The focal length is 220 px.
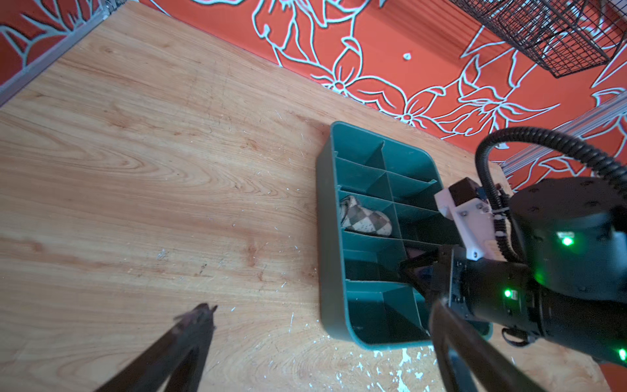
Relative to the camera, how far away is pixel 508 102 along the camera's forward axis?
61.7 cm

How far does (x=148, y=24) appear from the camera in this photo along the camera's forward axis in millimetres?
420

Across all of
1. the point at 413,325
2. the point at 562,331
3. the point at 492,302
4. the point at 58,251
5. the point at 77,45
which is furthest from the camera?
the point at 77,45

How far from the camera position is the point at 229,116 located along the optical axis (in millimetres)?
398

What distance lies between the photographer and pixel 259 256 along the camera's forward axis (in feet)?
0.999

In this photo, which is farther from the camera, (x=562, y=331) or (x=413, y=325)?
(x=413, y=325)

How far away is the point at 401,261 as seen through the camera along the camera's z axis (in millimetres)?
326

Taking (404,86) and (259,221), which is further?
(404,86)

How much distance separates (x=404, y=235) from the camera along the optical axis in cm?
42.4

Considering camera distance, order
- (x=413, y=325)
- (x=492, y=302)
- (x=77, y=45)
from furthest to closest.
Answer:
(x=77, y=45), (x=413, y=325), (x=492, y=302)

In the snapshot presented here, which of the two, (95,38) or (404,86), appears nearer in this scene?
(95,38)

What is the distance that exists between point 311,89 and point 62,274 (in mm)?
498

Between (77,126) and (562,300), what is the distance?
53.9cm

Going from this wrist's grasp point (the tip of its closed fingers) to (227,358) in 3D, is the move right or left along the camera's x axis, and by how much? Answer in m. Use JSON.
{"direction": "left", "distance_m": 0.099}

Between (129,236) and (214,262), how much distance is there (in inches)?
3.85

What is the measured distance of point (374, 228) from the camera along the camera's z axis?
0.352 meters

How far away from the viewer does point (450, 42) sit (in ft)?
1.651

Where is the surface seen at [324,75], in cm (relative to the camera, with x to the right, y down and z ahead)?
(1.6, -27.6, 57.2)

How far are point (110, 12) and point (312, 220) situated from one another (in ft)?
1.694

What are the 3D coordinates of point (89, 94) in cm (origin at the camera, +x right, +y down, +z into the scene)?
(-32.8, -12.5, 31.4)

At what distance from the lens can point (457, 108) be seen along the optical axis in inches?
25.08

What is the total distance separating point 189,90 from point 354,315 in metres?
0.440

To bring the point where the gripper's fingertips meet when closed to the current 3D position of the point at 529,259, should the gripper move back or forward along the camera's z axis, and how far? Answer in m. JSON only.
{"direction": "forward", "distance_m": 0.069}

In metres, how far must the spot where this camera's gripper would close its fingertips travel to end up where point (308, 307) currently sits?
0.228

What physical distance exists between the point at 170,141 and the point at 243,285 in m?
0.227

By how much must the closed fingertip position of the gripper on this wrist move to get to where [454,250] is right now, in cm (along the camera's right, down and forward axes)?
(13.8, 0.7, 12.9)

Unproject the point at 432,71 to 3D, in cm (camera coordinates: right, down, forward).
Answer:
(28.9, -27.8, 55.8)
